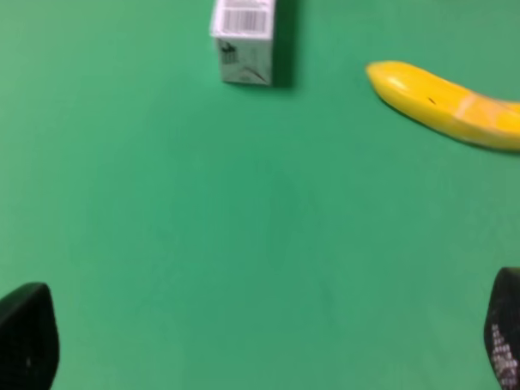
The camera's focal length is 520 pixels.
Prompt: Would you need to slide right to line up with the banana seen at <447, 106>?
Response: yes

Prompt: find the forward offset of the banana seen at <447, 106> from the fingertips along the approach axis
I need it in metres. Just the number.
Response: 0.275

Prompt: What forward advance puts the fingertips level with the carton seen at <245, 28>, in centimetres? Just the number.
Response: 27.9

